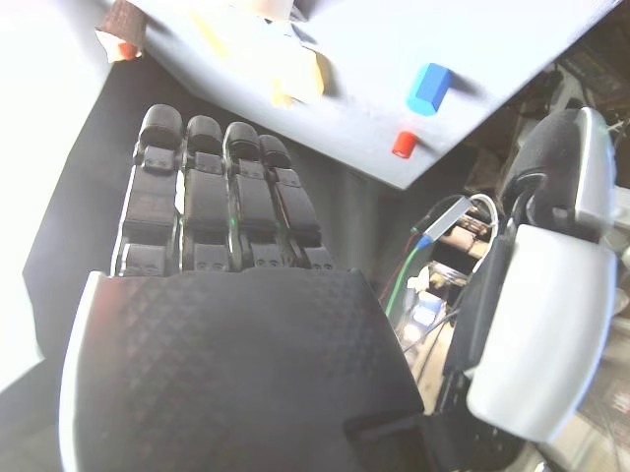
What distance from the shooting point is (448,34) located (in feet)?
0.823

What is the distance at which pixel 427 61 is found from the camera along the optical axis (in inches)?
11.51

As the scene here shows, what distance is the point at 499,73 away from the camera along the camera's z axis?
10.52 inches

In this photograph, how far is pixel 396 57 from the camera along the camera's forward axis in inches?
12.05

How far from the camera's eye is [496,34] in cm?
23.1

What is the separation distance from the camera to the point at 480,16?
0.726 feet

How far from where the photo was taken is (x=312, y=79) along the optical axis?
0.424m

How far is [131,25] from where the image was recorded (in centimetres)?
42.7
